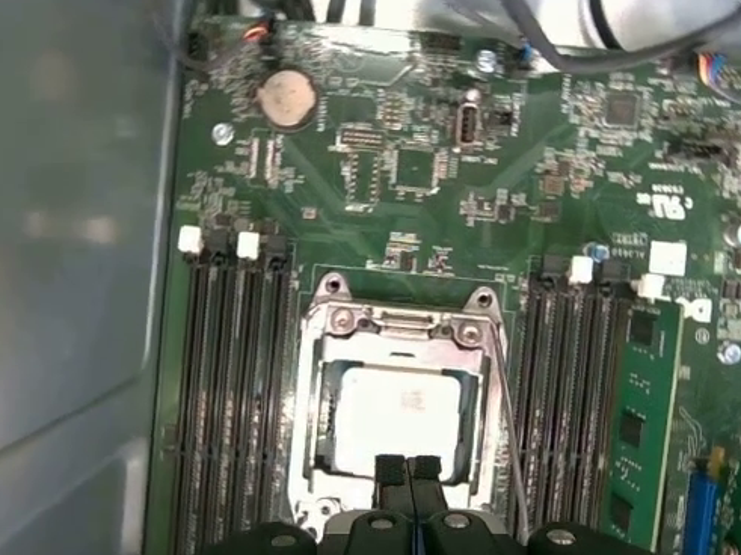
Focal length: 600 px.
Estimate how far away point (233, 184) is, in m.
0.222
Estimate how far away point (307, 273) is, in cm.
22.2
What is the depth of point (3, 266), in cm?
13.0
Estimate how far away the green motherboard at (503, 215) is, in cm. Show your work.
Actual span ≈ 17.4 cm
Edge pixels: (503, 44), (503, 515)
Apparent span = 515 - 44 = 471 px
Depth = focal length * actual span / apparent span = 600 * 17.4 / 471 = 22.2 cm
